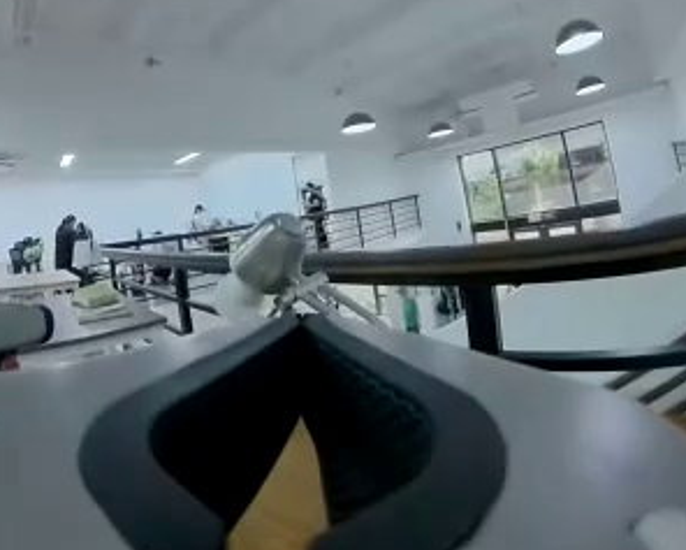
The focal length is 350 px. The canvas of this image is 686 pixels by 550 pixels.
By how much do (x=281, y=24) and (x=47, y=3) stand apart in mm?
2792

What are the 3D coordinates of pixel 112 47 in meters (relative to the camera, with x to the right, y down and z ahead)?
(-2.888, -2.585, 3.138)

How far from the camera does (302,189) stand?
19.435 feet

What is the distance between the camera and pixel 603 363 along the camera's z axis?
1.930 feet

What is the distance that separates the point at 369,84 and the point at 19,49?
5313mm

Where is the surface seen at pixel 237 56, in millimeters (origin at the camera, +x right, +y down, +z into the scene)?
(-1529, -3037, 4186)

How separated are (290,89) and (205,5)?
2180 millimetres

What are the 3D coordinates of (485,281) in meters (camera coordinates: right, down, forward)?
(0.269, 0.022, 0.670)

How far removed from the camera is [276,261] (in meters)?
0.285

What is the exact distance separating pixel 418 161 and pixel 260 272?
678.3 centimetres

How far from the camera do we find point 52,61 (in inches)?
107.61

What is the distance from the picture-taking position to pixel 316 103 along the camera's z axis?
17.418 feet

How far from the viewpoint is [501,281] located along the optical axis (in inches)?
25.77

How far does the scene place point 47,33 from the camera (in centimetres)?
253.5

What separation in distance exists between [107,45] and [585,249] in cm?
492.9

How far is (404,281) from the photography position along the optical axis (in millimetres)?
794

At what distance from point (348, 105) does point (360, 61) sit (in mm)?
943

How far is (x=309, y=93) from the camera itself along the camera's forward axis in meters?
5.181
